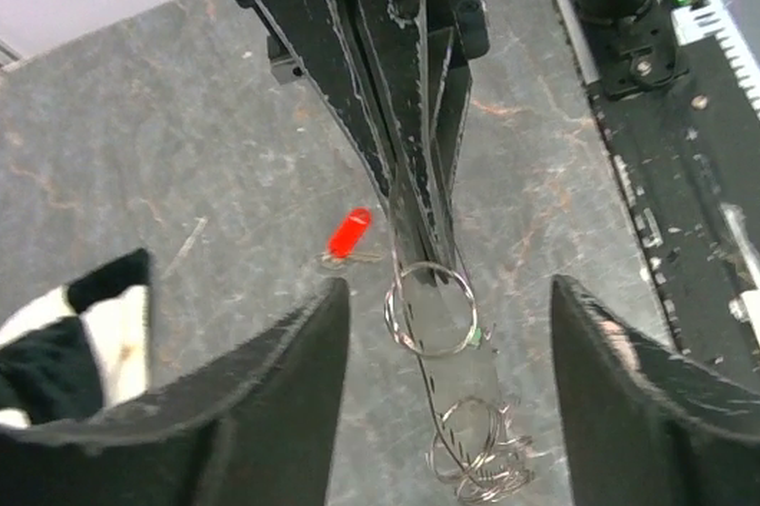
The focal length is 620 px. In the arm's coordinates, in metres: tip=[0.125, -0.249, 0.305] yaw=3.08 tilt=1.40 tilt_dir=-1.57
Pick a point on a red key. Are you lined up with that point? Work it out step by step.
Red key: pixel (350, 230)
Going straight down, the gripper lands at: (606, 455)
Gap right in the image ~ -0.190 m
Gap up in the image ~ 0.189 m
Image right, in the arm's axes = (cos(yaw), sin(yaw)) = (cos(3.08), sin(3.08)) = (-0.998, 0.062)
Image up, in the arm's axes = (-sin(yaw), cos(yaw)) = (-0.062, -0.998)
Move = gap right * image right + gap up * image up = -0.190 * (-0.998, 0.062) + 0.189 * (-0.062, -0.998) = (0.178, -0.200) m
Target = tip + move = (0.125, -0.249) + (0.178, -0.200) = (0.303, -0.449) m
Length of the move = sqrt(0.178**2 + (-0.200)**2) = 0.268 m
Lined up (within 0.02 m)? 0.268 >= 0.02, so no
